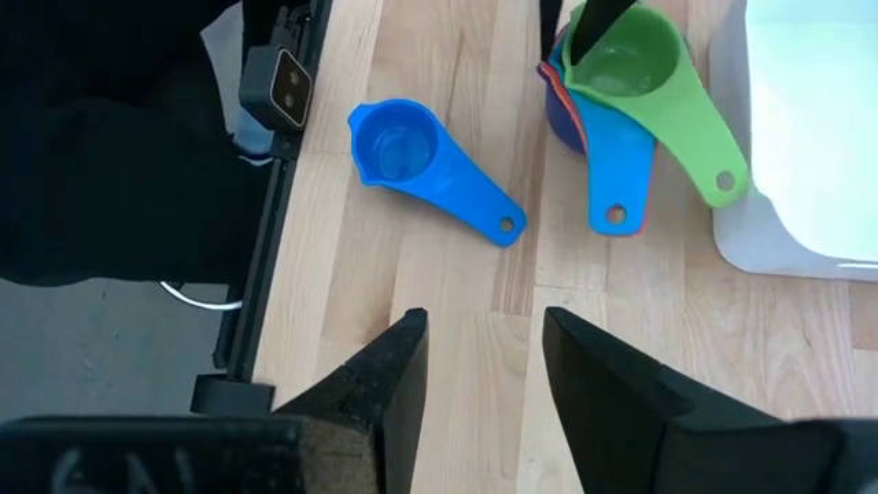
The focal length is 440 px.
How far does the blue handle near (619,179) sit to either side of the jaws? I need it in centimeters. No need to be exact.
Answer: From here, 9 centimeters to the right.
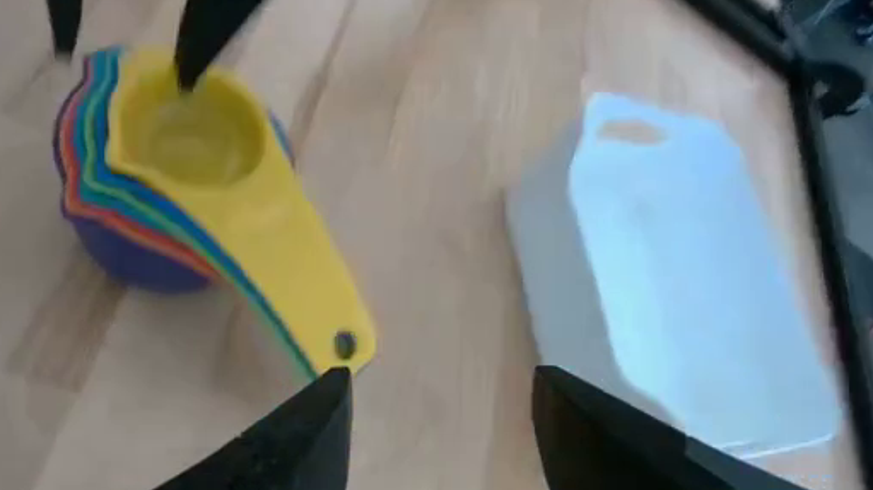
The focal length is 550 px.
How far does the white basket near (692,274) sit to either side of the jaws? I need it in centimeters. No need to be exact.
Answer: From here, 19 centimeters to the right.
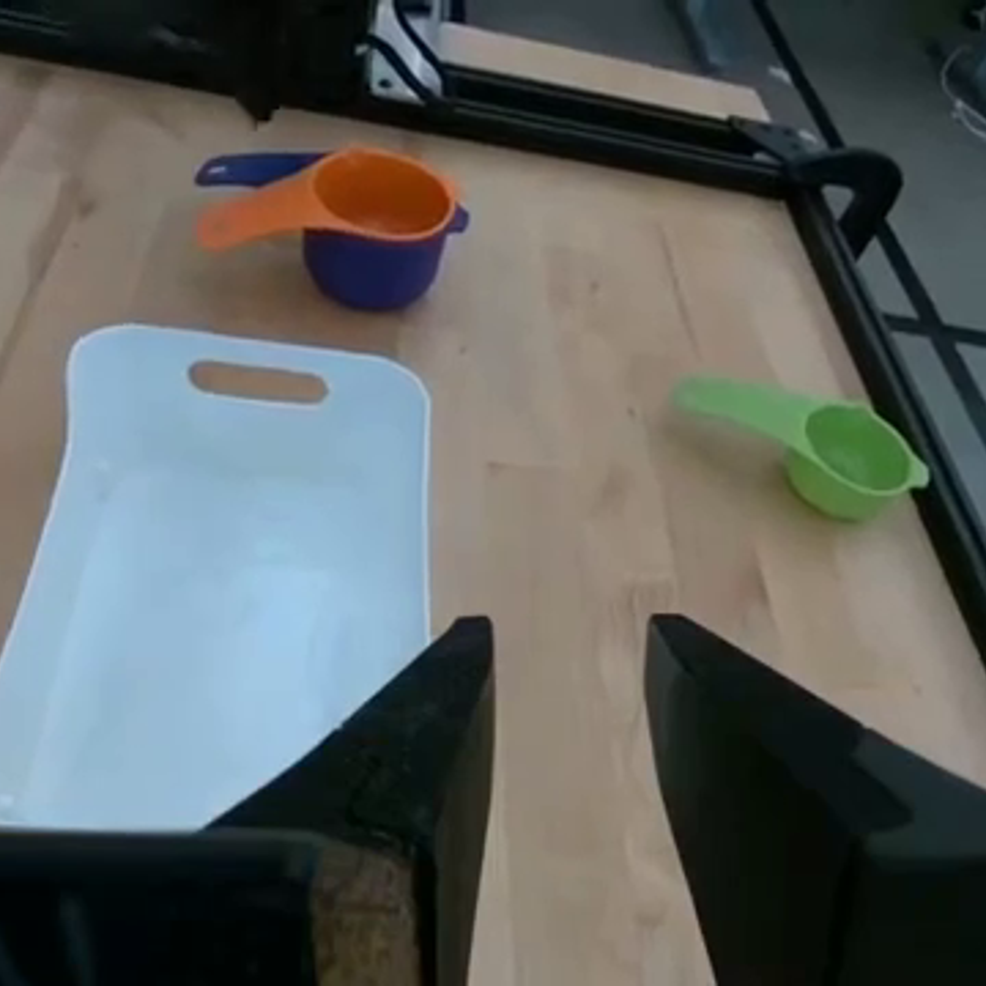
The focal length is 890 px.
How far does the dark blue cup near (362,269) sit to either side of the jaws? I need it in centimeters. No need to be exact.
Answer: From here, 8 centimeters to the left.
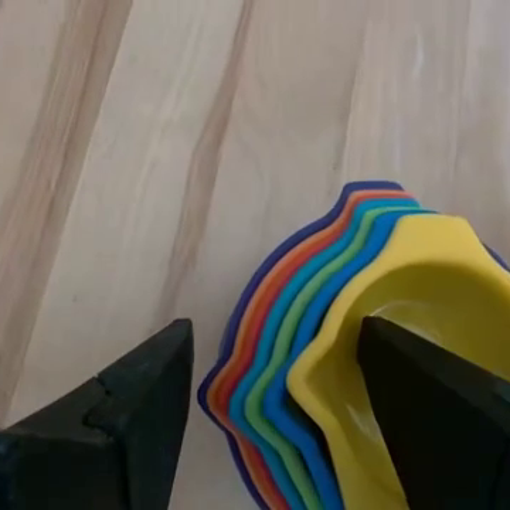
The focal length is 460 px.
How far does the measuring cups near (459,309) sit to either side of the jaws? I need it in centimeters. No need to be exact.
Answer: From here, 4 centimeters to the right.
